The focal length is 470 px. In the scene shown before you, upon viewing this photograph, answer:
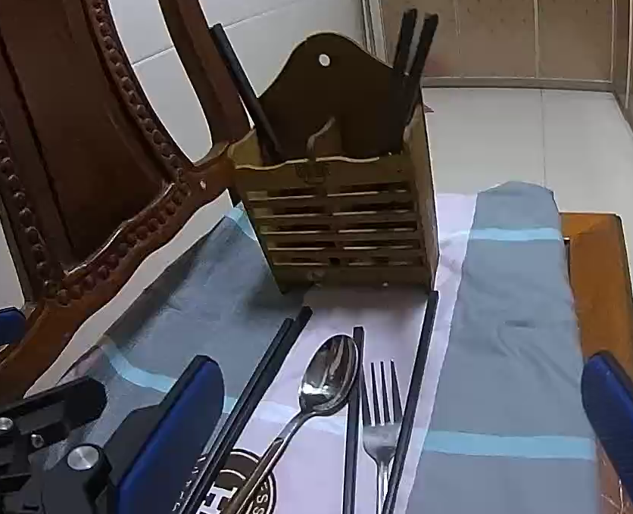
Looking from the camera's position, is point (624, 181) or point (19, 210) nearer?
point (19, 210)

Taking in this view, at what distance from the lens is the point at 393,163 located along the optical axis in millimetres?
305

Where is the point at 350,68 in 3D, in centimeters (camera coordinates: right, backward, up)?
(2.2, -33.8, 14.4)

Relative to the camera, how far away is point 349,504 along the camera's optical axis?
235 millimetres

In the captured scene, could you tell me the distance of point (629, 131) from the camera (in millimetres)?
1456

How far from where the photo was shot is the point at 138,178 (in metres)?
0.40

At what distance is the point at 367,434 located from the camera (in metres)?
0.28

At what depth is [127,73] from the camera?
15.04 inches

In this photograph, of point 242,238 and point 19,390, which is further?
point 242,238

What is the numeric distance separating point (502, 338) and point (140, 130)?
35.2 cm

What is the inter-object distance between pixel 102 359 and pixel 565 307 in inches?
14.63

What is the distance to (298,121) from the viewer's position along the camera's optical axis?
0.38m

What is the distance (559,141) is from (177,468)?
1.73 m

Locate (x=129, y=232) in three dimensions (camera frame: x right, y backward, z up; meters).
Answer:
(-0.166, -0.387, 0.019)

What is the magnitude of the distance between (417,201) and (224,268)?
0.759 feet

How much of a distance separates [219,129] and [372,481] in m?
0.40

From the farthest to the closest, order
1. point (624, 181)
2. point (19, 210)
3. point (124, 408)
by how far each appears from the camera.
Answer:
point (624, 181) → point (124, 408) → point (19, 210)

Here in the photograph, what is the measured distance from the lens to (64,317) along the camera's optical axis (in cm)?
32.6

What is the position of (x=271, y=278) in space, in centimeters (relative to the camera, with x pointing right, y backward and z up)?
(-4.3, -44.5, -2.0)

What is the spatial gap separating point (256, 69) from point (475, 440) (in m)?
1.23

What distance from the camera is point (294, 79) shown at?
1.173 feet

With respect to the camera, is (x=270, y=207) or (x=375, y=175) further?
(x=270, y=207)

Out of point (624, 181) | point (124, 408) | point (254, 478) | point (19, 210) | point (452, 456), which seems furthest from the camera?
point (624, 181)
